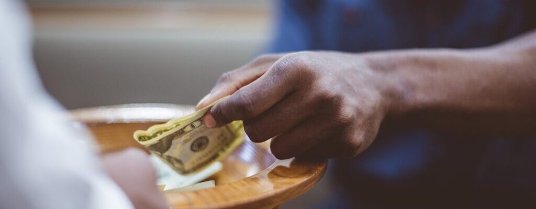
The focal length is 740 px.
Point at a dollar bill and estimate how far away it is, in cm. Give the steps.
Pixel: (191, 141)
Edges: (137, 141), (243, 138)
Size in the image = √((243 - 137)² + (141 - 138)²) = 106 px
Actual size ≈ 8.2 cm
Depth = focal length × actual size / size in the image = 740 × 8.2 / 106 = 57.2 cm
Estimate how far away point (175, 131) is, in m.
0.539
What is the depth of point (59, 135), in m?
0.404
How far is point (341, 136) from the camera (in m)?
0.522
